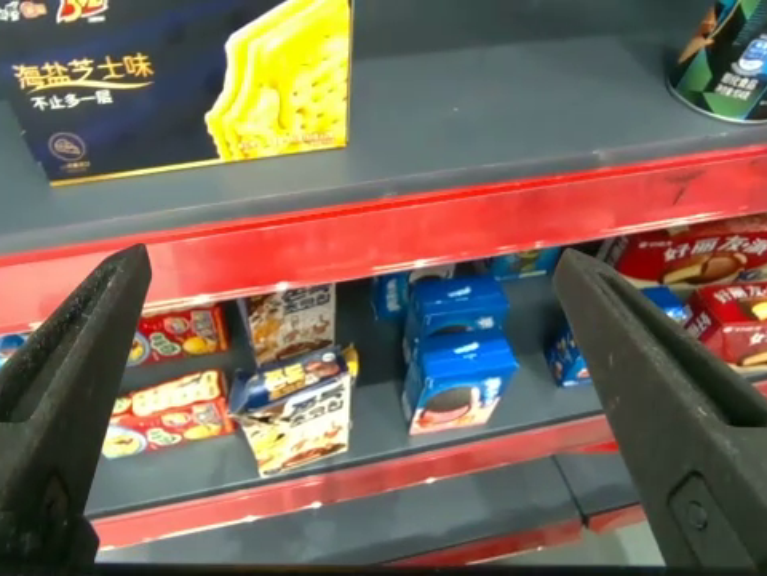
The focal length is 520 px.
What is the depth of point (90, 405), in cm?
9.2
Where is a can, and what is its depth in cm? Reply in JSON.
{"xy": [743, 74], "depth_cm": 28.5}
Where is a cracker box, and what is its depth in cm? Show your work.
Position in the image: (157, 85)
Opposite edges: (7, 92), (347, 92)
Size in pixels = 347 − 7 = 340 px
Real size ≈ 15.9 cm
Distance = focal length × real size / size in pixels = 520 × 15.9 / 340 = 24.3 cm
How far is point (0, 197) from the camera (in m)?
0.269
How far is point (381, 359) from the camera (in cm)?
65.3
